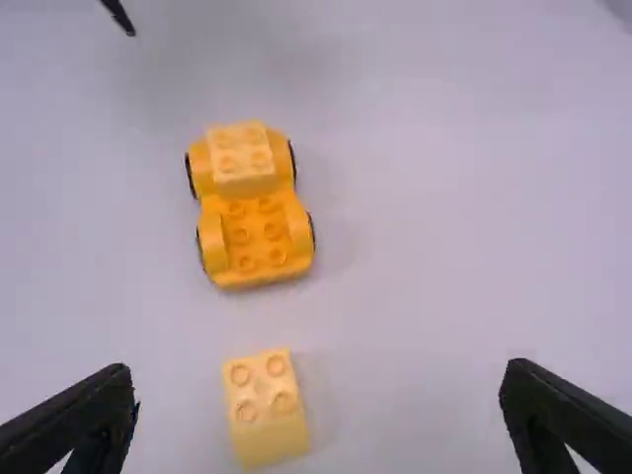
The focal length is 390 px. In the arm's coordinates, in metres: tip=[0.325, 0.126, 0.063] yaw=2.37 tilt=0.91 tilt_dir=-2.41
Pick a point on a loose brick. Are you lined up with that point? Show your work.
Loose brick: pixel (264, 408)
Where the gripper would land, going straight down: (304, 405)
Offset right in the image ≈ -0.017 m
Offset up in the image ≈ -0.001 m
Image right, in the arm's axes = (cos(yaw), sin(yaw)) = (cos(2.37), sin(2.37)) = (-0.717, 0.697)
Image up, in the arm's axes = (-sin(yaw), cos(yaw)) = (-0.697, -0.717)
Move = offset right × image right + offset up × image up = -0.017 × (-0.717, 0.697) + (-0.001) × (-0.697, -0.717) = (0.013, -0.011) m
New position = tip + move = (0.325, 0.126) + (0.013, -0.011) = (0.338, 0.115) m
Length of the move = √(0.013² + (-0.011)²) = 0.017 m
Lined up (within 0.02 m)? 0.017 < 0.02, so yes
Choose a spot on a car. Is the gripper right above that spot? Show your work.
Car: pixel (256, 238)
Where the gripper would land, going straight down: (304, 405)
Offset right in the image ≈ -0.025 m
Offset up in the image ≈ 0.079 m
Image right, in the arm's axes = (cos(yaw), sin(yaw)) = (cos(2.37), sin(2.37)) = (-0.717, 0.697)
Image up, in the arm's axes = (-sin(yaw), cos(yaw)) = (-0.697, -0.717)
Move = offset right × image right + offset up × image up = -0.025 × (-0.717, 0.697) + 0.079 × (-0.697, -0.717) = (-0.037, -0.074) m
New position = tip + move = (0.325, 0.126) + (-0.037, -0.074) = (0.288, 0.052) m
Length of the move = √((-0.037)² + (-0.074)²) = 0.083 m
Lined up (within 0.02 m)? 0.083 ≥ 0.02, so no
